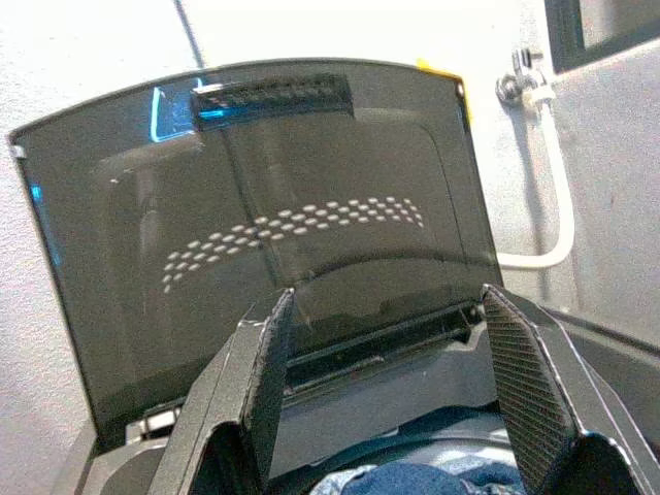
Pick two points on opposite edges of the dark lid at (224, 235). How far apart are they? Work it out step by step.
True size ≈ 42.1 cm
Opposite edges: (57, 285), (475, 162)
Size in pixels = √((475 − 57)² + (285 − 162)²) = 436 px
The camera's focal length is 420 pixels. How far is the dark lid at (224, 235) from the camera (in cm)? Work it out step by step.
Depth = focal length × true size ÷ size in pixels = 420 × 42.1 ÷ 436 = 40.6 cm
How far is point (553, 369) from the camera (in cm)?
7.5
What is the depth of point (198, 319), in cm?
37.7
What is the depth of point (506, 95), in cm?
70.3
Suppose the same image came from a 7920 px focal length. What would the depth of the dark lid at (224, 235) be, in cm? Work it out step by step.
Depth = focal length × true size ÷ size in pixels = 7920 × 42.1 ÷ 436 = 764.8 cm
